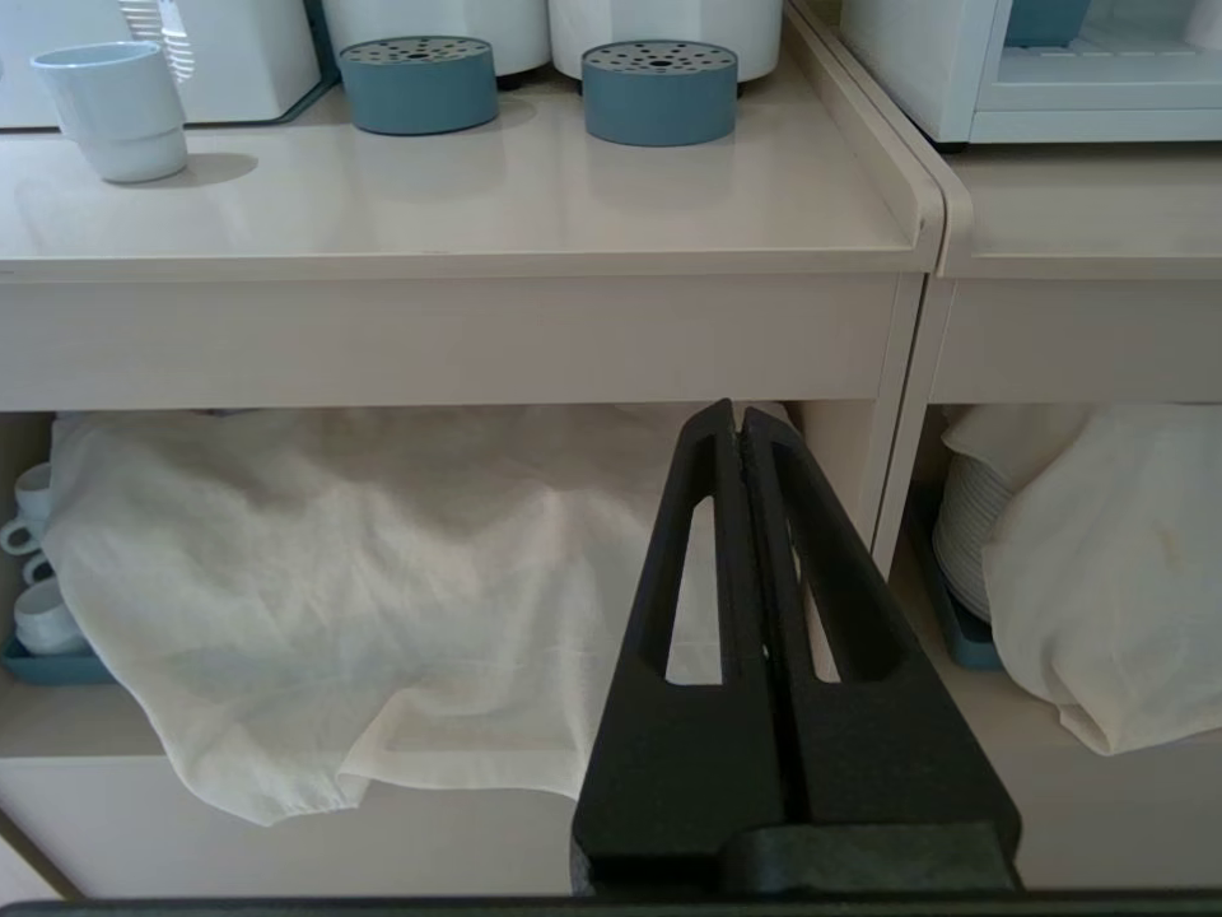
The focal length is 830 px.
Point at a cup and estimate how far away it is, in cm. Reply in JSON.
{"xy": [108, 80], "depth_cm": 52.1}
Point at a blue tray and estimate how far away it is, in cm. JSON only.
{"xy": [40, 670], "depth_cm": 82.5}
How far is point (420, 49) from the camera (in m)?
0.67
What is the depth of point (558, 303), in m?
0.49
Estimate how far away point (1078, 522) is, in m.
0.73
